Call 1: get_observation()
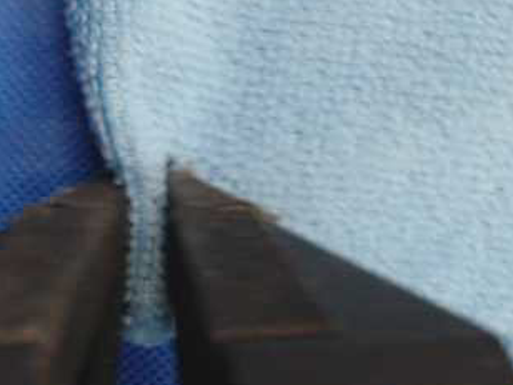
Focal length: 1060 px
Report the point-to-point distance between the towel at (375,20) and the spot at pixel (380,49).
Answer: Roughly 4 millimetres
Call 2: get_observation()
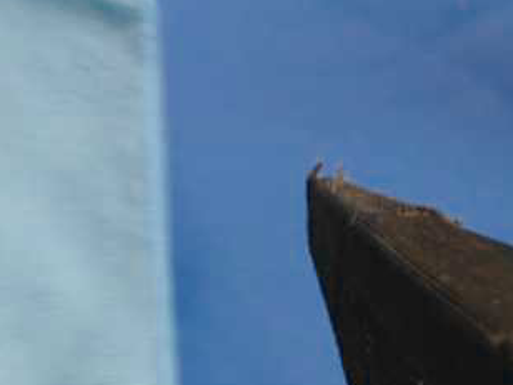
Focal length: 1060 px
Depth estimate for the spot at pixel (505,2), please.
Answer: Roughly 327 millimetres
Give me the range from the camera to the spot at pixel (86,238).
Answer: Roughly 272 millimetres
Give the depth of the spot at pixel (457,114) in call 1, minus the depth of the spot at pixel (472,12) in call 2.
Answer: -172 millimetres
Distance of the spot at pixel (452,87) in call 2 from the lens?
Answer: Roughly 316 millimetres
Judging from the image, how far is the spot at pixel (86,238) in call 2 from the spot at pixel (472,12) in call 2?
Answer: Roughly 137 millimetres
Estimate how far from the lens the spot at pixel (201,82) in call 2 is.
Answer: Roughly 301 millimetres
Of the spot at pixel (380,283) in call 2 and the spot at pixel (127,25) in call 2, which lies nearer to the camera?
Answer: The spot at pixel (380,283) in call 2
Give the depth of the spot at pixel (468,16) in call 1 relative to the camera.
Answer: Roughly 151 millimetres
